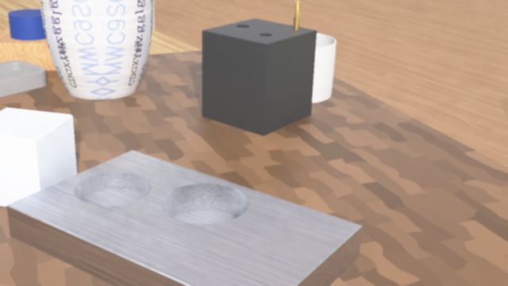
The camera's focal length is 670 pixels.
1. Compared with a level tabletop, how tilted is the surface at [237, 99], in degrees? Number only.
90
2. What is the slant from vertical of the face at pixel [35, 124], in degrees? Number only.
90
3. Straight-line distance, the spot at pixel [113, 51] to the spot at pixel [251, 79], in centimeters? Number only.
11.8
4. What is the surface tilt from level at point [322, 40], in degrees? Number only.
90
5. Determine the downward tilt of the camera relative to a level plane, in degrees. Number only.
22
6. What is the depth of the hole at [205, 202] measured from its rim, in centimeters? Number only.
1.6
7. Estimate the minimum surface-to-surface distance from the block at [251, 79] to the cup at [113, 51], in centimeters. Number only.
6.3
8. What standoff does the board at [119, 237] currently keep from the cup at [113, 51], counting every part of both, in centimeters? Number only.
14.0
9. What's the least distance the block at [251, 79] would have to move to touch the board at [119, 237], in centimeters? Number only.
10.5
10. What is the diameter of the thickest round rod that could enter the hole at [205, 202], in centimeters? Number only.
4.4
